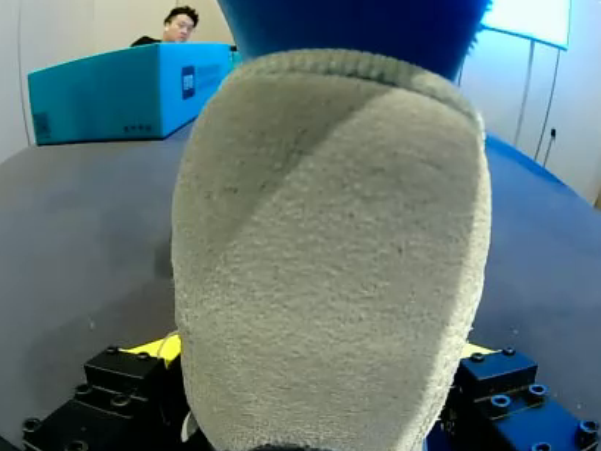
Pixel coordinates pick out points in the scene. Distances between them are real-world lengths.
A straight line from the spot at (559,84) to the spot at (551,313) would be 249.2cm long.
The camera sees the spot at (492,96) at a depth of 177.0cm.
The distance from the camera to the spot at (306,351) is 5.1cm.
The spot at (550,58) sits 146.9cm from the camera.
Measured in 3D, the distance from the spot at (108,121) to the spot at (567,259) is 60.1cm.
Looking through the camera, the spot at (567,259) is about 20.3cm away.
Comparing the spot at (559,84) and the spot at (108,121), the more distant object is the spot at (559,84).
